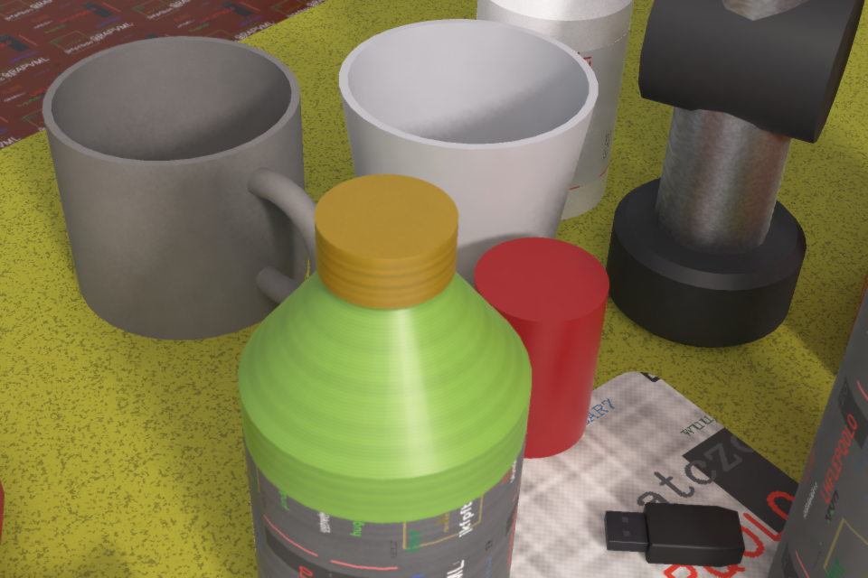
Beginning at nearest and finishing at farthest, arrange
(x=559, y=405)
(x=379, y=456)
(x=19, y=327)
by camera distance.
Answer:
1. (x=379, y=456)
2. (x=559, y=405)
3. (x=19, y=327)

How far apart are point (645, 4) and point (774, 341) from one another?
0.914 feet

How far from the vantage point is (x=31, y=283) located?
1.476 ft

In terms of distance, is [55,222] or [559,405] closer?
[559,405]

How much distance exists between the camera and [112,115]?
1.477 feet

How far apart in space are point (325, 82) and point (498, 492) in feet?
1.141

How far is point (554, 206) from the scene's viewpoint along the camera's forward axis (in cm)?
39.6

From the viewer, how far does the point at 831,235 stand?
49.0cm

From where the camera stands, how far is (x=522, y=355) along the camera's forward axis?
27.1 cm

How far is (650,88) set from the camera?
1.274 feet

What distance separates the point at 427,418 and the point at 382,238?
1.55 inches

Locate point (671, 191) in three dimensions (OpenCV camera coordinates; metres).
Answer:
(0.085, -0.035, 0.417)

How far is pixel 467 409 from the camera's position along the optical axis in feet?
0.820

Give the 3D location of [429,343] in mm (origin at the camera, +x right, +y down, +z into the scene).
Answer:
(-1, 11, 246)

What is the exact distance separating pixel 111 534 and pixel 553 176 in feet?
0.587

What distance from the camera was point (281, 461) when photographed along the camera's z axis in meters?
0.253

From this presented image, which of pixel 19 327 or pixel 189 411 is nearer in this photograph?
pixel 189 411
